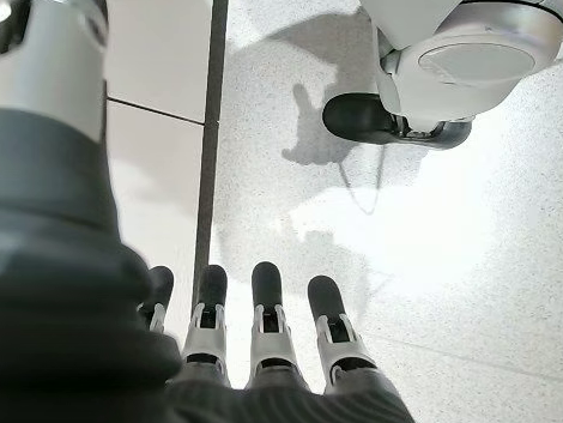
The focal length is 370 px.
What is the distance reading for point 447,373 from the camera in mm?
609

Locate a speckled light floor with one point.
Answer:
(490, 275)

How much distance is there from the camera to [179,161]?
48.1 centimetres

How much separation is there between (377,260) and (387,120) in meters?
0.206

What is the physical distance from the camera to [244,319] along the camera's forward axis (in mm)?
648

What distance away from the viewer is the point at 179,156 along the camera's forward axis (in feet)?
1.575

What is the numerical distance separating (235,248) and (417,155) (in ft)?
1.030

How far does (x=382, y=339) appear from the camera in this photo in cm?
61.9

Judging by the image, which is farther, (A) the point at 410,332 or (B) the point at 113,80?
(A) the point at 410,332

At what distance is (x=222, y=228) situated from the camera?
0.635 m

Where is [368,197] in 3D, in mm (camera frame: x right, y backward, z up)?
(126, -590, 22)

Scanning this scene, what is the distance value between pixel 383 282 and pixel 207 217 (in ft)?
0.964

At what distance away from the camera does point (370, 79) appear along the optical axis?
0.577 m

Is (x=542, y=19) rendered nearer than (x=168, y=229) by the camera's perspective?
Yes

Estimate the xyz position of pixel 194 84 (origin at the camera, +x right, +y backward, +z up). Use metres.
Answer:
(-0.120, -0.498, 0.175)

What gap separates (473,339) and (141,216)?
1.649 feet

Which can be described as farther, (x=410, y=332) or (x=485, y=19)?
(x=410, y=332)

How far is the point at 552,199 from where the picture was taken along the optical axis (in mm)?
568
